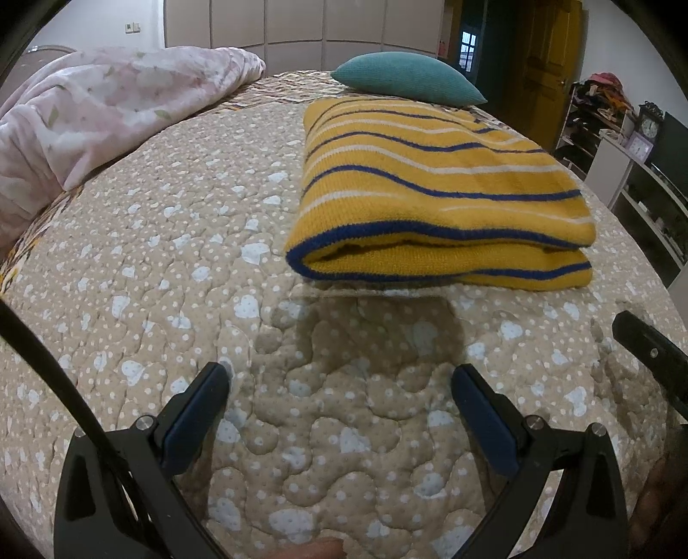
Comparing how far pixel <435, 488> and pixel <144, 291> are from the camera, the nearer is pixel <435, 488>.
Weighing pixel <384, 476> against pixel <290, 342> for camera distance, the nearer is pixel <384, 476>.
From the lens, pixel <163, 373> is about 10cm away.
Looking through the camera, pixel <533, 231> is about 12cm away.
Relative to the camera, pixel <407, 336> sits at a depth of 12cm.
